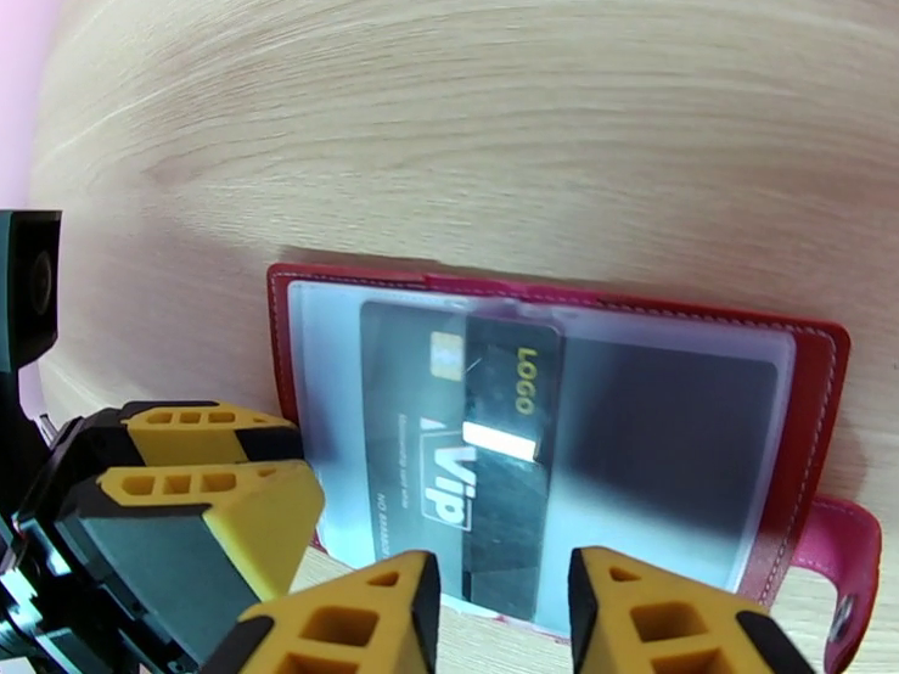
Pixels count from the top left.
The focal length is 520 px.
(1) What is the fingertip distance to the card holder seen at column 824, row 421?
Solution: Approx. 7.3 cm
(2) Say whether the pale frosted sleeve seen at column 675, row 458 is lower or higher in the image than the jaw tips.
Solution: Higher
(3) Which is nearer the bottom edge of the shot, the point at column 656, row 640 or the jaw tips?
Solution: The point at column 656, row 640
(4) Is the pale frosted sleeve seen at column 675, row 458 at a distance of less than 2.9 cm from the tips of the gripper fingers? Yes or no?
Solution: No
